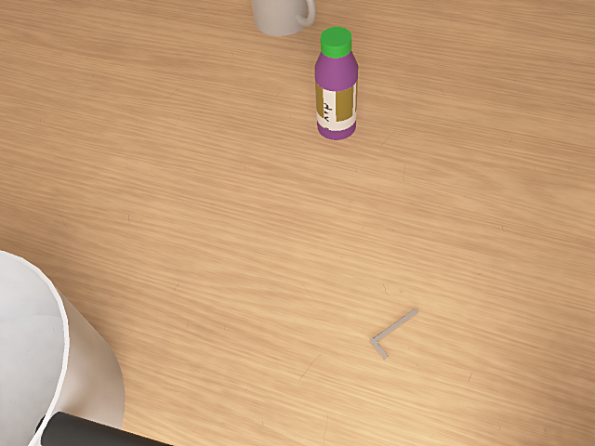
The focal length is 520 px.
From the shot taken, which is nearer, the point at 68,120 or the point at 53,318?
the point at 53,318

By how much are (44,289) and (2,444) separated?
0.128 meters

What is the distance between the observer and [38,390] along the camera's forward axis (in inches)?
17.16

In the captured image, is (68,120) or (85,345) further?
(68,120)

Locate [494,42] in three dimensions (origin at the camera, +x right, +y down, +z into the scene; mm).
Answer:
(248, -228, 651)

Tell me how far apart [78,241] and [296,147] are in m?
0.248

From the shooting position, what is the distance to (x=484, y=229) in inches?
19.65

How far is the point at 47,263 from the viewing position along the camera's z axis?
0.511 meters

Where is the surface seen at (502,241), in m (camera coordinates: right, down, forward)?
(0.195, 0.017, 0.491)

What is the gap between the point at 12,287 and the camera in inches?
16.97

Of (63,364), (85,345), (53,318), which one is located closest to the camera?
(63,364)

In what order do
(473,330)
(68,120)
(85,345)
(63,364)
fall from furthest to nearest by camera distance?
(68,120) > (473,330) > (85,345) > (63,364)

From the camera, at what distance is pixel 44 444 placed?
0.309m

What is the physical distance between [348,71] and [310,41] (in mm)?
196

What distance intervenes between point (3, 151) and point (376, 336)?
47.5 cm

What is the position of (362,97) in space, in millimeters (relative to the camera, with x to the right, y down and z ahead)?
(77, -149, 612)

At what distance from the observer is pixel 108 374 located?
15.84 inches

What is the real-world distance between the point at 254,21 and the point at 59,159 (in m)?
0.316

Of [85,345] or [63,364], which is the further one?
[85,345]

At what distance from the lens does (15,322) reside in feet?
1.551

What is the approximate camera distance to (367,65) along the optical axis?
64.2cm

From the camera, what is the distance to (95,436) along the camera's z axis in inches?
11.75

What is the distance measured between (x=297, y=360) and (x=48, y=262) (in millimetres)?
268
